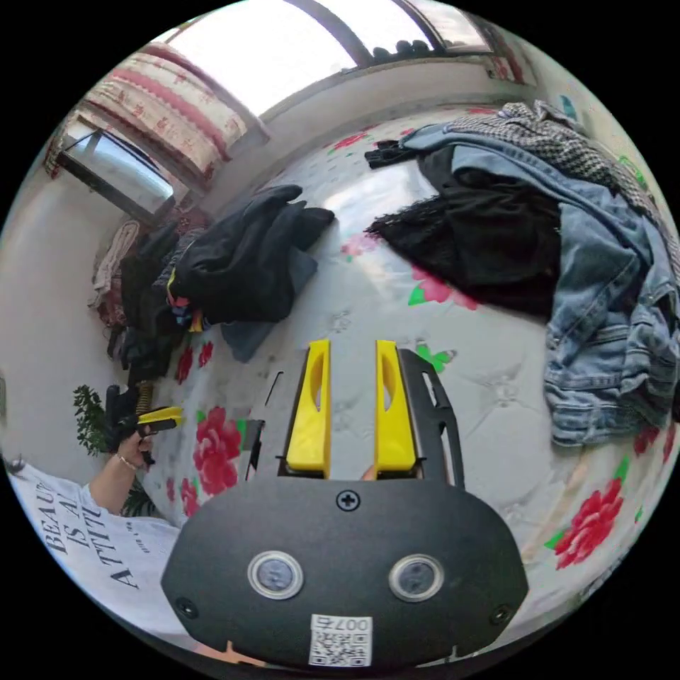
Euclidean pixel (290, 245)–the jeans seen at (265, 332):
0.195 m
farthest of the jeans seen at (265, 332) and pixel (301, 426):
the jeans seen at (265, 332)
depth at pixel (285, 313):
0.391 m
pixel (289, 275) depth from viewpoint:
0.380 m
farther from lens, pixel (449, 239) or pixel (350, 266):
pixel (350, 266)
Euclidean pixel (350, 266)–pixel (301, 426):
0.348 m
